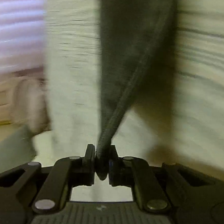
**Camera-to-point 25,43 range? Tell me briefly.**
About 155 cm from the camera.

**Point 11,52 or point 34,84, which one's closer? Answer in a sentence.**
Pretty sure it's point 34,84.

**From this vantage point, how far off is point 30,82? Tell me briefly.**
Somewhere near 133 cm.

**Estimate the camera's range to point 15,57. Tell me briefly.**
156 cm.

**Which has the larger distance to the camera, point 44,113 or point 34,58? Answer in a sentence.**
I think point 34,58.

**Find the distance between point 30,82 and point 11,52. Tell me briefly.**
Just about 50 cm.

